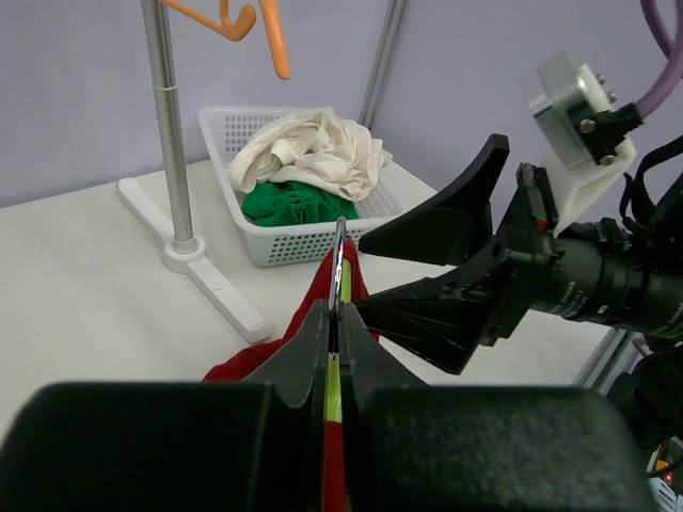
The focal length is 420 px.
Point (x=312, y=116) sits 68.8 cm from the camera.
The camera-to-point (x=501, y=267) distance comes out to 19.2 cm.
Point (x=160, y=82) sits 41.1 cm from the camera.
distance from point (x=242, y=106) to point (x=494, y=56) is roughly 48.4 cm
